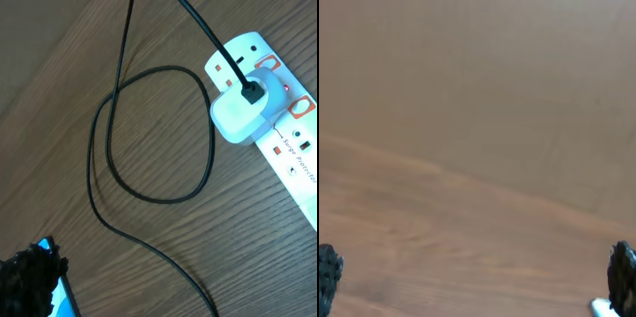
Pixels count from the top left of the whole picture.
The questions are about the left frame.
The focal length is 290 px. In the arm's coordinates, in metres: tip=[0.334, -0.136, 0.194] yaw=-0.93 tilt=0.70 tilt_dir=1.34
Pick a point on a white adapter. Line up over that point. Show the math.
White adapter: pixel (238, 116)
Spot straight below the gripper: (299, 210)
Offset right in the image ≈ -0.039 m
Offset up in the image ≈ 0.084 m
Image right, in the arm's axes = (cos(yaw), sin(yaw)) = (cos(-0.93), sin(-0.93)) = (0.598, -0.802)
Image up, in the arm's axes = (-sin(yaw), cos(yaw)) = (0.802, 0.598)
Move = offset right × image right + offset up × image up = -0.039 × (0.598, -0.802) + 0.084 × (0.802, 0.598) = (0.044, 0.082) m
Target = tip + move = (0.334, -0.136) + (0.044, 0.082) = (0.378, -0.054) m
Length of the move = √(0.044² + 0.082²) = 0.093 m
Lined up already (within 0.02 m)? 0.093 ≥ 0.02, so no
